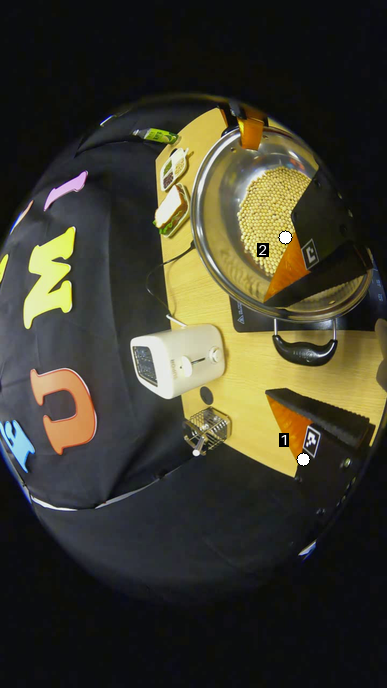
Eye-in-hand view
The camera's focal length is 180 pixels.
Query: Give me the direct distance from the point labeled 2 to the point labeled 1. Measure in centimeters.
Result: About 22.0 centimetres.
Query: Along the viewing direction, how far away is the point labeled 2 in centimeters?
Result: Estimated at 15.2 centimetres.
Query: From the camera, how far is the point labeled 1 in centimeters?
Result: Roughly 6.4 centimetres.
